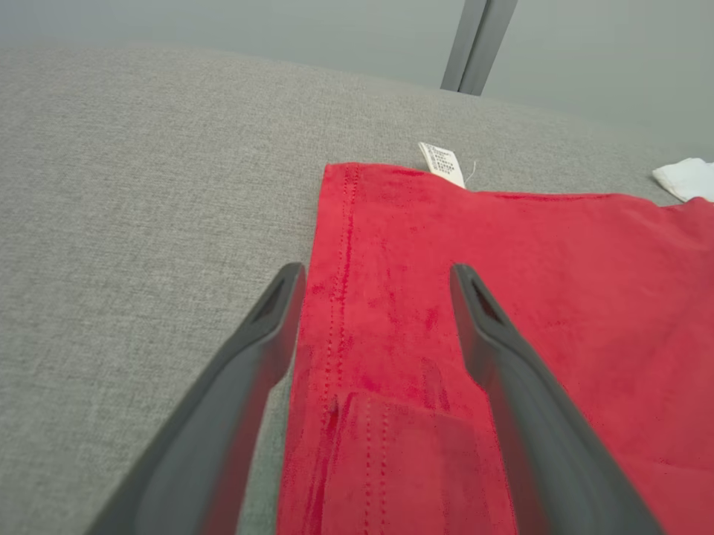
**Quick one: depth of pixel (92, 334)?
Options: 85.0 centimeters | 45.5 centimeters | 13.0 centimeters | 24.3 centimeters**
13.0 centimeters

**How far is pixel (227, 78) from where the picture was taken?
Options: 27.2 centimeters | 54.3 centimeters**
27.2 centimeters

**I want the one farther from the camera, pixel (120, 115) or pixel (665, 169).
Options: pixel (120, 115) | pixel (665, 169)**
pixel (665, 169)

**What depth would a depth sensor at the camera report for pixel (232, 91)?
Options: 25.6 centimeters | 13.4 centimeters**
25.6 centimeters

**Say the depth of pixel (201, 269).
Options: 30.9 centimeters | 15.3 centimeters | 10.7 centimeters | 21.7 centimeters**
15.3 centimeters

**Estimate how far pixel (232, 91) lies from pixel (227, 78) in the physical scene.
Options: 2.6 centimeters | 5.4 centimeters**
2.6 centimeters

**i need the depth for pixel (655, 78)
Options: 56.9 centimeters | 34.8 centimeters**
56.9 centimeters

